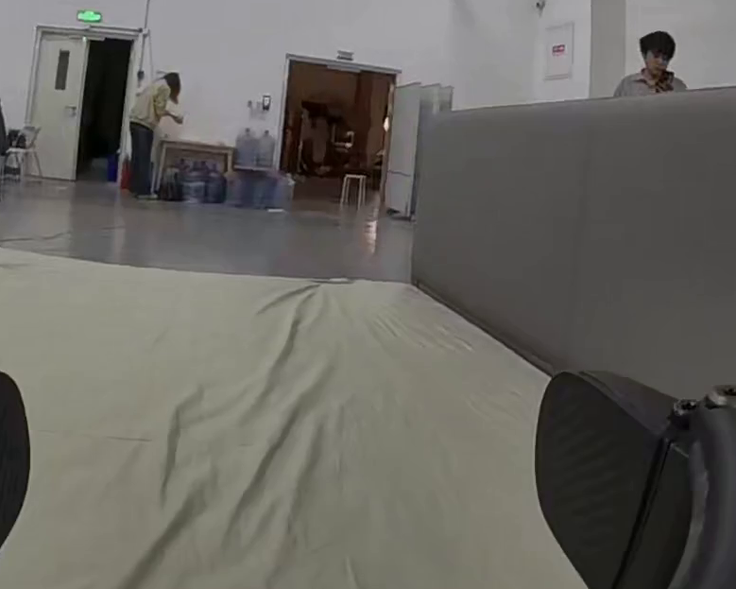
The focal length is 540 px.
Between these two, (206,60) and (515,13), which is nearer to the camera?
(206,60)

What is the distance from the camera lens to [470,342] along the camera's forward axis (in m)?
1.158

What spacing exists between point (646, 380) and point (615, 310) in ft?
0.419

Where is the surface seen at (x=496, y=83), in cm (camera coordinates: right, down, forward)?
(214.7, -324.0, 802.4)

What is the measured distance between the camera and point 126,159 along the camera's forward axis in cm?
641.2

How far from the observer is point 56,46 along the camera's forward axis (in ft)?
18.997

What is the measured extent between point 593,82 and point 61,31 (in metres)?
7.696

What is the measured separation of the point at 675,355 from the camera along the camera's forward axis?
71.4 centimetres

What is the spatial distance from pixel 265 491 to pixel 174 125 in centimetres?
681.9

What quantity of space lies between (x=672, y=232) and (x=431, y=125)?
879 millimetres

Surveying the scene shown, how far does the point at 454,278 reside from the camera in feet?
4.444

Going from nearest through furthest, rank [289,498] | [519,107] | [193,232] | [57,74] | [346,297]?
[289,498], [519,107], [346,297], [193,232], [57,74]

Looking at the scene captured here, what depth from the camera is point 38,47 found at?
5.682 m

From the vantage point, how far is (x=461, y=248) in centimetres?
131.5

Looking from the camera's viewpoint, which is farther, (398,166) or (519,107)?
(398,166)

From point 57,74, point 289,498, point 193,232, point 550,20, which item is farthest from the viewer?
point 550,20

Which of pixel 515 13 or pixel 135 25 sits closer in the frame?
pixel 135 25

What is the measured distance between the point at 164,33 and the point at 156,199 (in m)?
2.344

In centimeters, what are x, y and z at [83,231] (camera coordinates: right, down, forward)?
(-226.6, -41.2, 389.4)

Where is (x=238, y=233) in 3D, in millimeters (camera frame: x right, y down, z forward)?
(-1217, -559, 4958)

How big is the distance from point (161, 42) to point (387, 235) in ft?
13.132

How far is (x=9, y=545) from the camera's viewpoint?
0.394 m

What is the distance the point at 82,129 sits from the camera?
20.962 ft
